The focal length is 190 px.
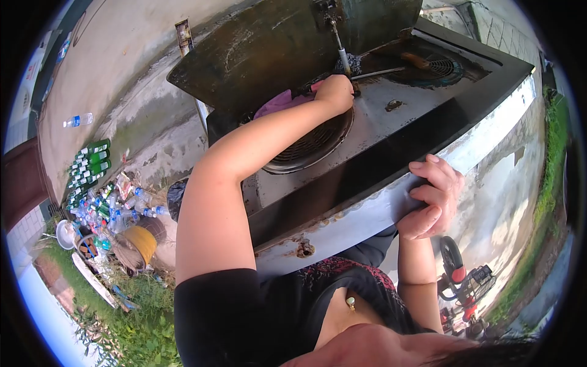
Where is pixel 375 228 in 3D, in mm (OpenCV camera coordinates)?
(96, 48, 194)

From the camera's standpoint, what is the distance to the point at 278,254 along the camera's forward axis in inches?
8.20

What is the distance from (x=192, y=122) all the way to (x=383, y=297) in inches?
42.99

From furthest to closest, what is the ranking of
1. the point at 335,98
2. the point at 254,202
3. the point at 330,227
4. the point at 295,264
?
the point at 254,202
the point at 335,98
the point at 295,264
the point at 330,227

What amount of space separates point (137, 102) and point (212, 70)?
32.17 inches

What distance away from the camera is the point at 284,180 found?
1.122ft

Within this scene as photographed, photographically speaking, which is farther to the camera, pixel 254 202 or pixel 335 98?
pixel 254 202

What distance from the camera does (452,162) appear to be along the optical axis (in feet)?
0.505

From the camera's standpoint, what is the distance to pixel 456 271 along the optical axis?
82.3 centimetres

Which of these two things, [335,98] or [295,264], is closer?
[295,264]

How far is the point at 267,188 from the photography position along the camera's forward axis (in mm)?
352

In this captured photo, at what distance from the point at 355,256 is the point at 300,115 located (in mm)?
394

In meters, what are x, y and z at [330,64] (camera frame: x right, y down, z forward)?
(0.103, -0.319, 0.410)

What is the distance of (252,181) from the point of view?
37.6cm

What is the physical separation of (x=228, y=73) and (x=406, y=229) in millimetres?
376

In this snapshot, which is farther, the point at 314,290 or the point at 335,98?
the point at 335,98

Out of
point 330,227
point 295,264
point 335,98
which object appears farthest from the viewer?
point 335,98

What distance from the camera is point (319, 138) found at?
0.349 metres

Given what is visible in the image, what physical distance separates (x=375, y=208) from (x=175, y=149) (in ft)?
3.720

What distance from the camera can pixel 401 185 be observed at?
0.168 metres

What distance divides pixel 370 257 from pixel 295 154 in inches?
14.73

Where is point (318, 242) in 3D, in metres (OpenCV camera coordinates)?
(0.030, 0.061, 0.200)

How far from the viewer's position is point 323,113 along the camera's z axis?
0.909 feet
